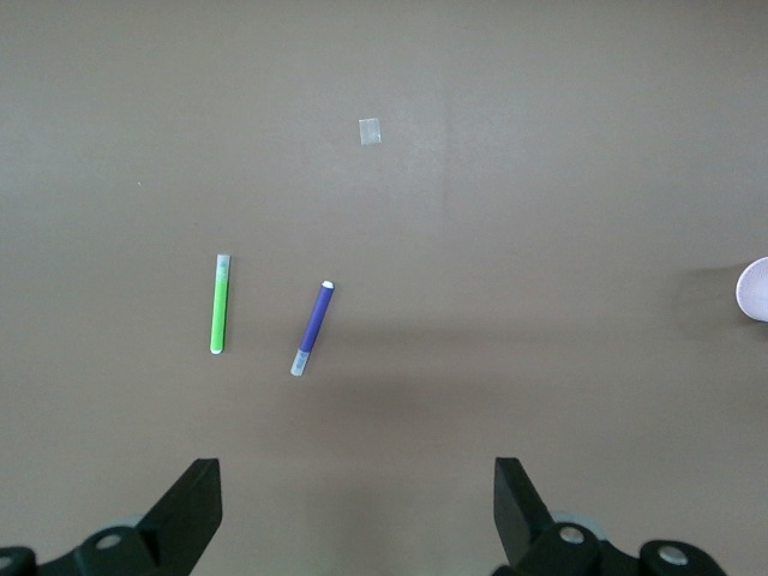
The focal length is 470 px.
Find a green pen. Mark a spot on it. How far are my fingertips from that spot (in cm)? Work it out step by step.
Where the fingertips would meet: at (358, 469), depth ≈ 16.4 cm
Green pen: at (220, 304), depth ≈ 58.7 cm
Forward = object depth - fingertip depth = 58.7 - 16.4 = 42.3 cm
Right of the fingertips ≈ -20.1 cm
Down from the fingertips ≈ -4.8 cm
Total distance = √(forward² + right² + down²) = √(42.3² + (-20.1)² + (-4.8)²) = 47.1 cm
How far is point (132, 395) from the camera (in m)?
0.612
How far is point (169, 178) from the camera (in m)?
0.569
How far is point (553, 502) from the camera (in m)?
0.609
